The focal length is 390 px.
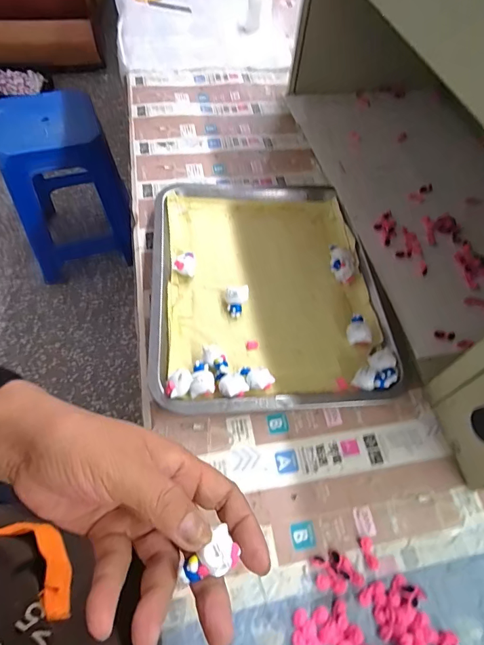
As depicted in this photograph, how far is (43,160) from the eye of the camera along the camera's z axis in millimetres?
1030

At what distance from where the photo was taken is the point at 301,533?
1.060 feet

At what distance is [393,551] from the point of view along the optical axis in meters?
0.322

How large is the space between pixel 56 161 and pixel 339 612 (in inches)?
45.48

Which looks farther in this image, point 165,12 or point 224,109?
point 165,12

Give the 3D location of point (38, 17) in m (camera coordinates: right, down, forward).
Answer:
(-1.058, -1.587, 2.010)

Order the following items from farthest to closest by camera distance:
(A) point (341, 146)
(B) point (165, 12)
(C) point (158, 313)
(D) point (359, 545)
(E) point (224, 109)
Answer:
(B) point (165, 12)
(E) point (224, 109)
(A) point (341, 146)
(C) point (158, 313)
(D) point (359, 545)

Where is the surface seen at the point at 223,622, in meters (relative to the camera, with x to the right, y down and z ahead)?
(-0.010, 0.159, 0.205)

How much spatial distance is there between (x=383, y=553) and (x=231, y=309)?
10.46 inches

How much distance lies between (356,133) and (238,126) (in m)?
0.190

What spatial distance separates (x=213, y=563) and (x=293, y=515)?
132mm

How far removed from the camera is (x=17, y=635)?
25.3cm

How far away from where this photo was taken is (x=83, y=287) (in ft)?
4.370

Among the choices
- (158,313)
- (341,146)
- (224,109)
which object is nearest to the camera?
(158,313)

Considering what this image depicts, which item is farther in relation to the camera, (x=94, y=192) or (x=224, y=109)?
(x=94, y=192)

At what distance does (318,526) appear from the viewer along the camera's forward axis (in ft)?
1.071

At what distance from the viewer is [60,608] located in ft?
1.041

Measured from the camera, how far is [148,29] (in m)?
0.832

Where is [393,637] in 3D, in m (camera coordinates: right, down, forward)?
(0.112, 0.233, 0.286)

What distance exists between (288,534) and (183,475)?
140 mm

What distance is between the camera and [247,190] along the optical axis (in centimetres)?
53.7

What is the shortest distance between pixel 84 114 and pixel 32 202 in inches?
11.50
